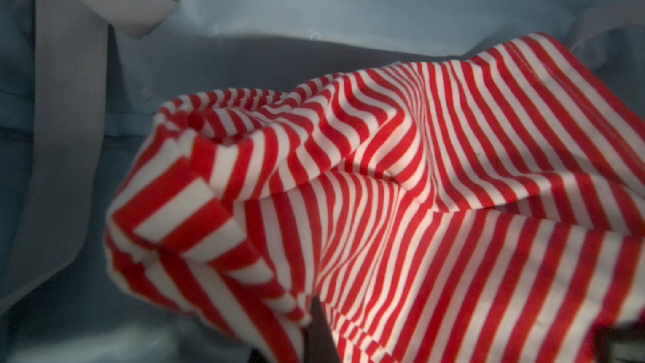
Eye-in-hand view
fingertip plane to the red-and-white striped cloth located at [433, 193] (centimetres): 5
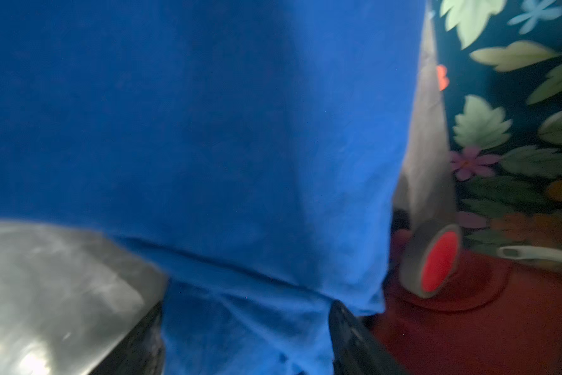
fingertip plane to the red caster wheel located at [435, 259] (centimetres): 5
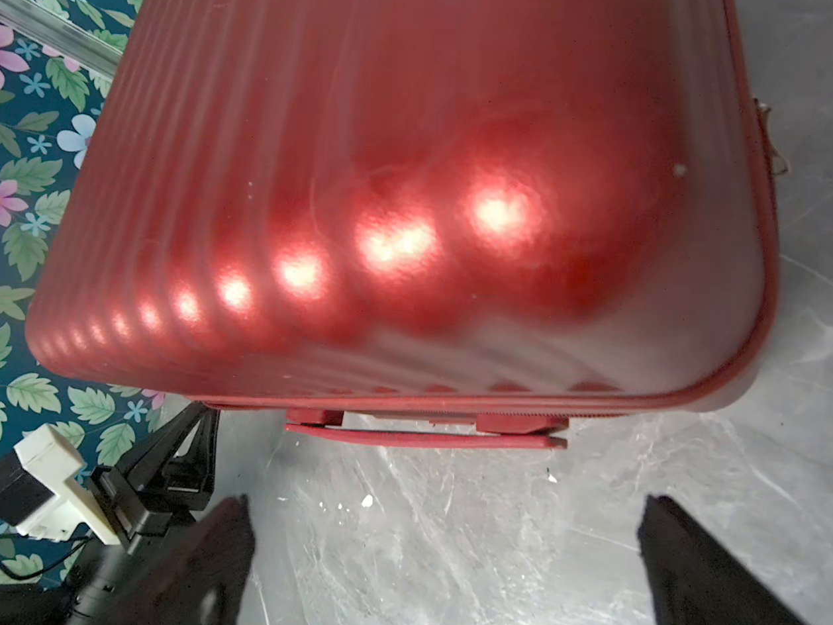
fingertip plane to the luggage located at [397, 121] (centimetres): 4
